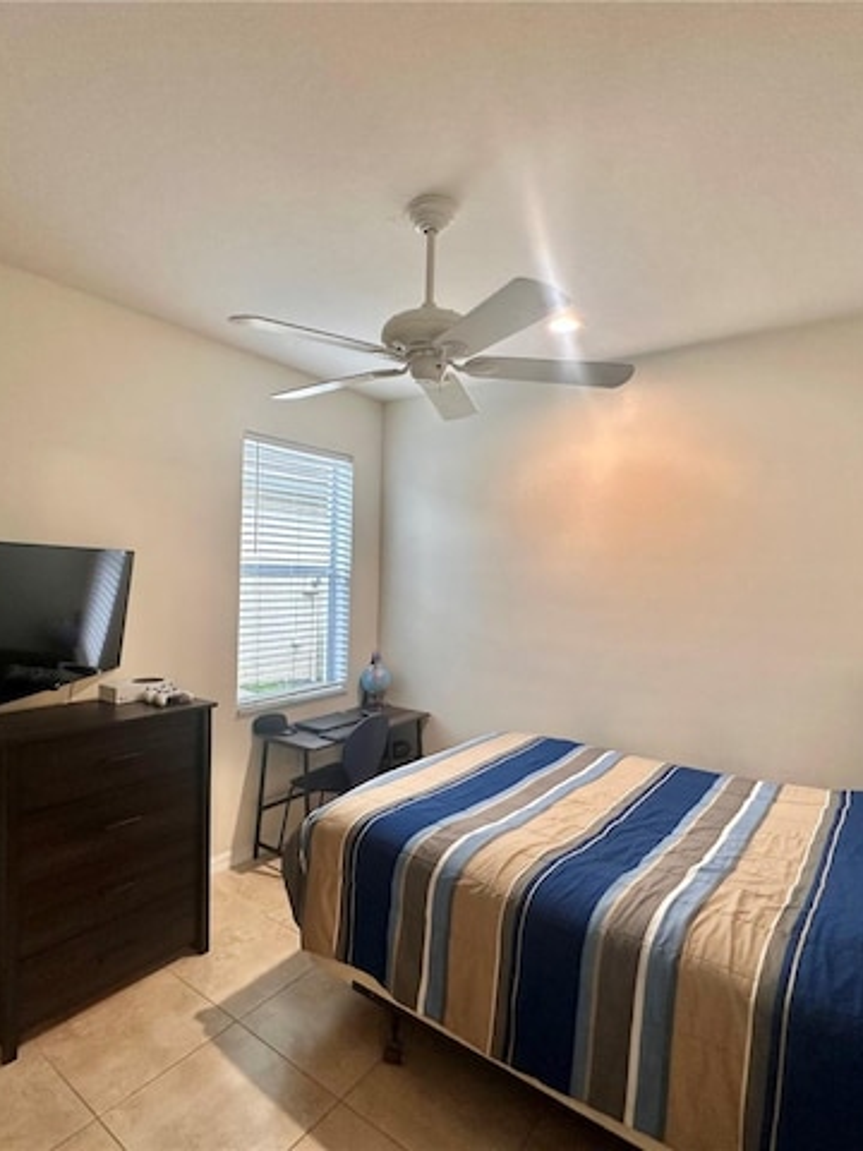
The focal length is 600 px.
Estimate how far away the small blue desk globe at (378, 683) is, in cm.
375.0
